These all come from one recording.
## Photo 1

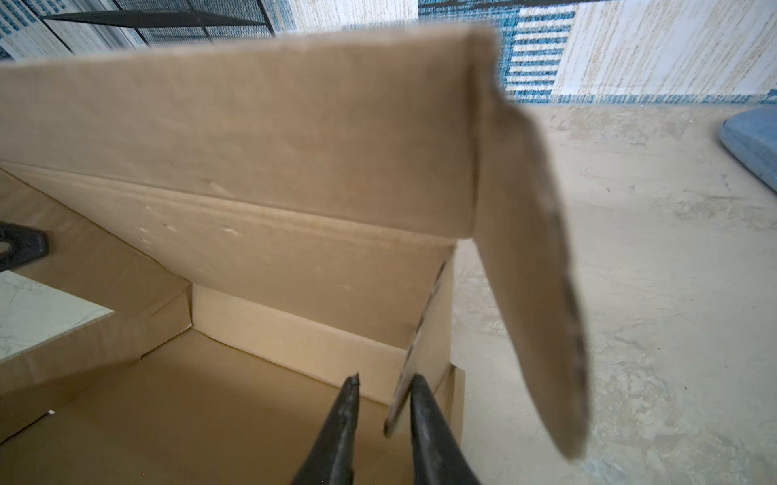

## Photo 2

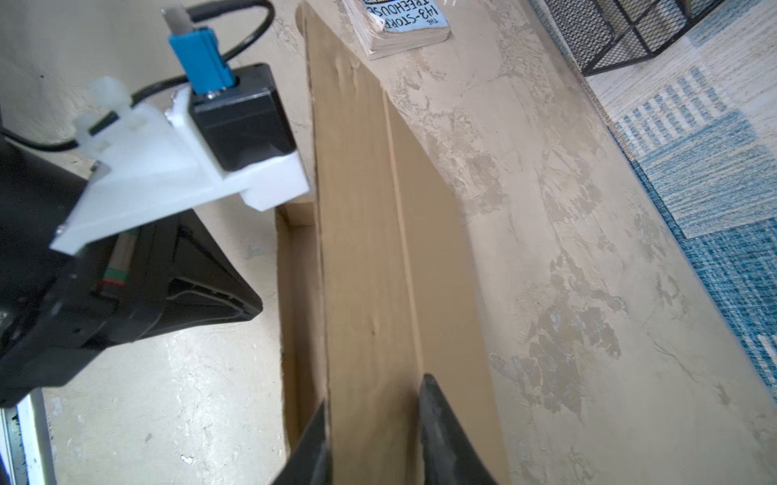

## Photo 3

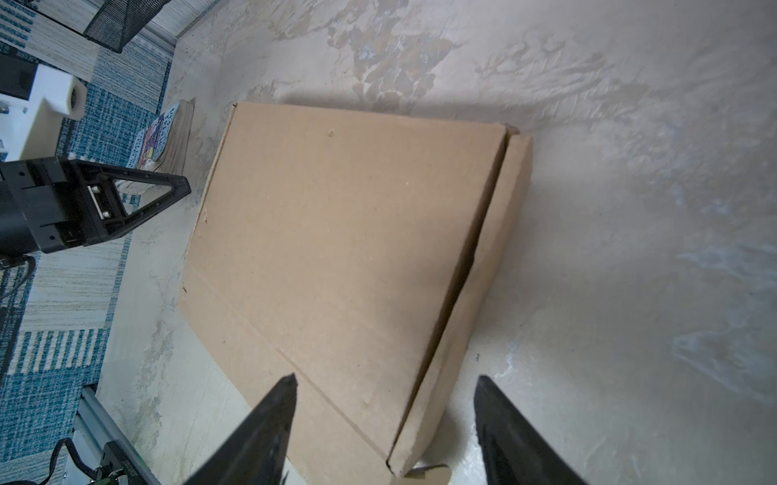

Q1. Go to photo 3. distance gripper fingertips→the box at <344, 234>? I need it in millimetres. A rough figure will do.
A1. about 94 mm

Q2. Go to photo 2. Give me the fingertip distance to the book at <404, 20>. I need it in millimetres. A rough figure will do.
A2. about 417 mm

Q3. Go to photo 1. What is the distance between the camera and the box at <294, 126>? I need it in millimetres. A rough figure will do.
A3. about 60 mm

